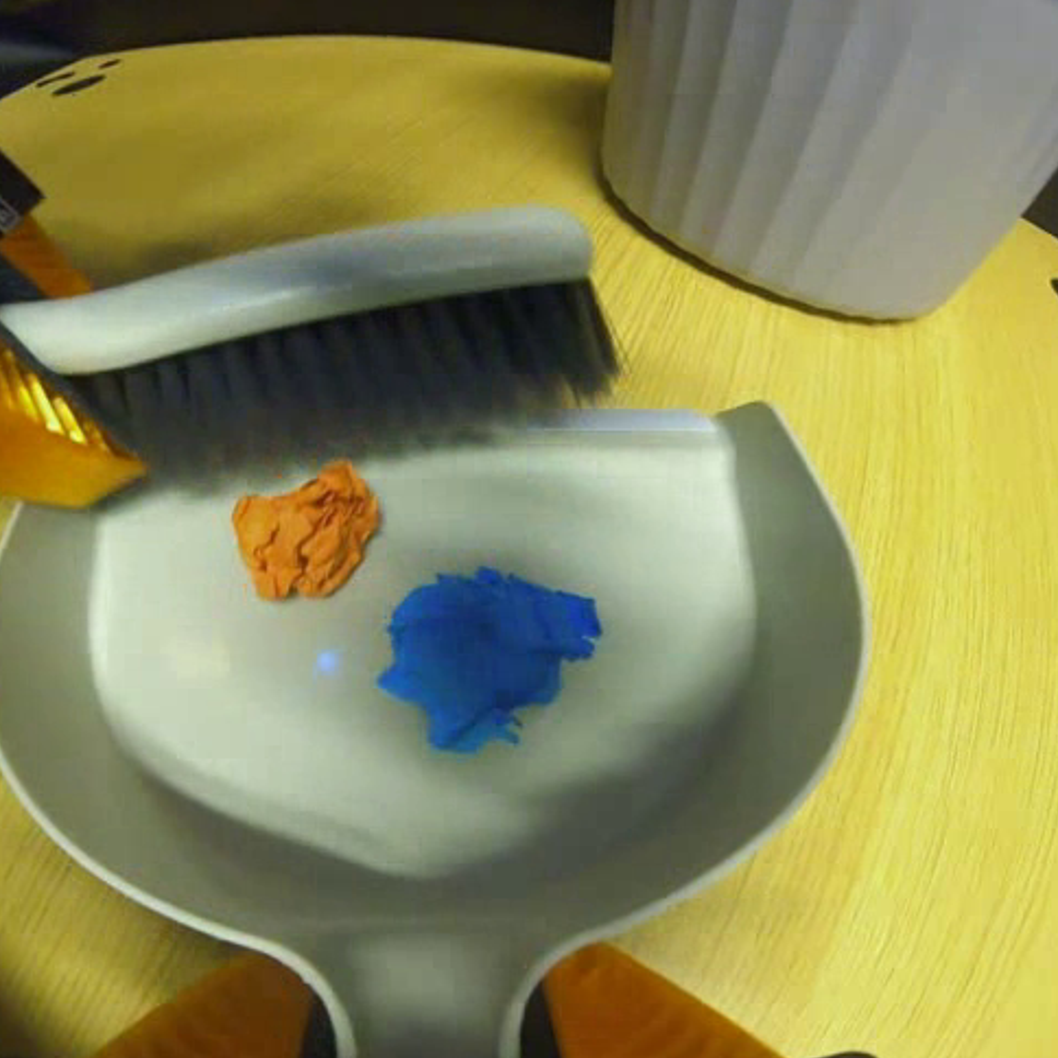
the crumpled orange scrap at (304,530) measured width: 38 mm
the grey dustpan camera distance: 155 mm
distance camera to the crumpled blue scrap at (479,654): 165 mm
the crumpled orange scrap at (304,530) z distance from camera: 177 mm
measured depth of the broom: 155 mm
